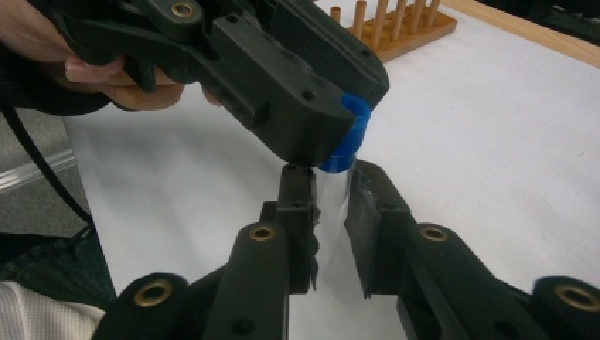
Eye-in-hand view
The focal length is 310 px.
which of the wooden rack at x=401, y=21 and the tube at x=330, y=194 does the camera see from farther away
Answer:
The wooden rack
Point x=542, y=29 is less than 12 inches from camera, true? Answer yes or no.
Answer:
No
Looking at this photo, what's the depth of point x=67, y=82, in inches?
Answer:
Approx. 6.5 inches
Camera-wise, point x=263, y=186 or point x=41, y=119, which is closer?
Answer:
Point x=263, y=186
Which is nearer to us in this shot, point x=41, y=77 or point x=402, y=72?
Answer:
Point x=41, y=77
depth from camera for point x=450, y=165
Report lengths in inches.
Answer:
Approx. 10.0 inches
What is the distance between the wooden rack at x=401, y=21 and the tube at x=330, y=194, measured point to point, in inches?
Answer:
Approx. 12.5 inches
